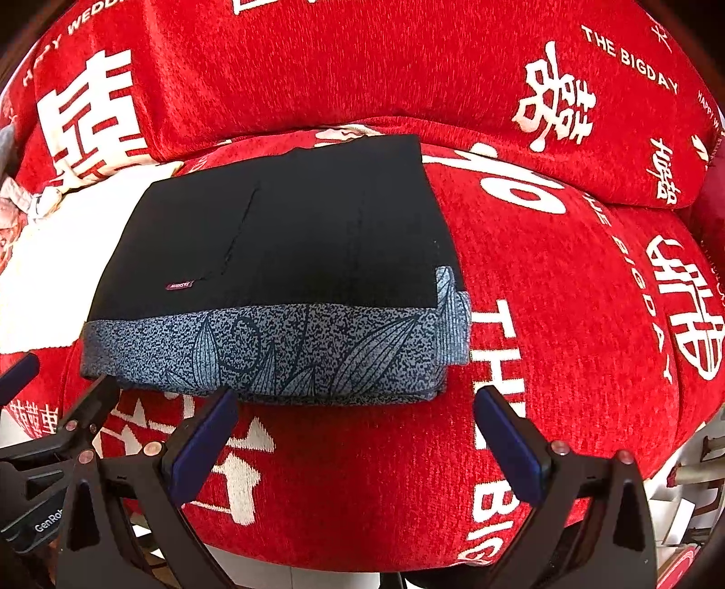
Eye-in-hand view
> Find the depth of the surface at <308, 544>. [millimetres]
138 mm.
> Find the depth of the surface at <419, 317>. [millimetres]
127 mm.
> Find the depth of the surface at <540, 468>. [millimetres]
57 mm.
> Find the depth of the surface at <259, 202>. [millimetres]
172 mm.
> Find the depth of the surface at <471, 352>. [millimetres]
179 mm.
> Find the depth of the surface at <363, 100>. [millimetres]
309 mm.
> Along the viewing direction, how far away is the surface at <318, 384>, in millimetres?
123 mm.
